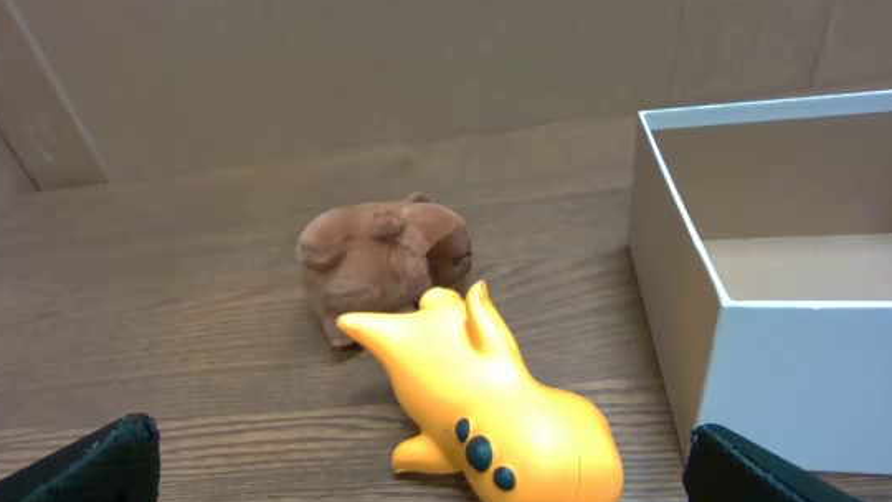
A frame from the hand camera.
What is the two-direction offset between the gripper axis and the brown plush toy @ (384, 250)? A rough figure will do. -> left 0.03 m, down 0.07 m
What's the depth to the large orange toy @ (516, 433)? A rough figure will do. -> 0.20 m
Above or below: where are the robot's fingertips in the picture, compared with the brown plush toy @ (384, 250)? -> below
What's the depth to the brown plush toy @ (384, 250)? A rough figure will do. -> 0.33 m
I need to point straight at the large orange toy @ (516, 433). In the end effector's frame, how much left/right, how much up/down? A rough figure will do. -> right 0.03 m, down 0.08 m
